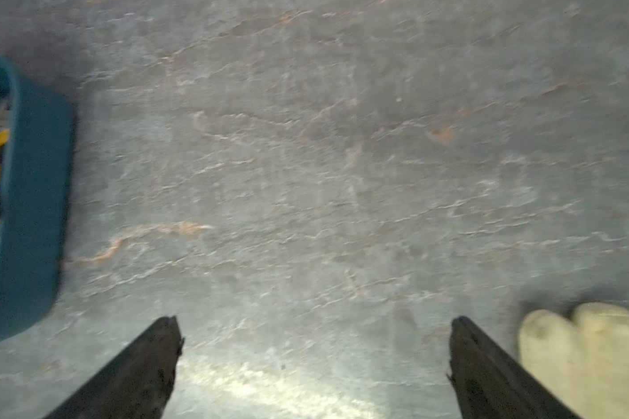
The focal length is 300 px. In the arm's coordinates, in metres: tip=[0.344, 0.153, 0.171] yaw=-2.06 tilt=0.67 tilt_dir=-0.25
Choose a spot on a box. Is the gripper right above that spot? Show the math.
Box: pixel (32, 195)
Spot straight below the gripper: (346, 269)
Gap right in the picture ≈ -0.264 m
Gap up in the picture ≈ 0.056 m
Picture right, in the arm's axes = (cos(yaw), sin(yaw)) = (cos(-2.06), sin(-2.06)) = (-0.470, -0.883)
Picture up, in the arm's axes = (-sin(yaw), cos(yaw)) = (0.883, -0.470)
Move = gap right * picture right + gap up * picture up = -0.264 * (-0.470, -0.883) + 0.056 * (0.883, -0.470) = (0.174, 0.207) m
Goal = tip + move = (0.344, 0.153) + (0.174, 0.207) = (0.518, 0.360) m
Distance to move = sqrt(0.174^2 + 0.207^2) = 0.270 m
Lined up (within 0.02 m)? 0.270 >= 0.02, so no
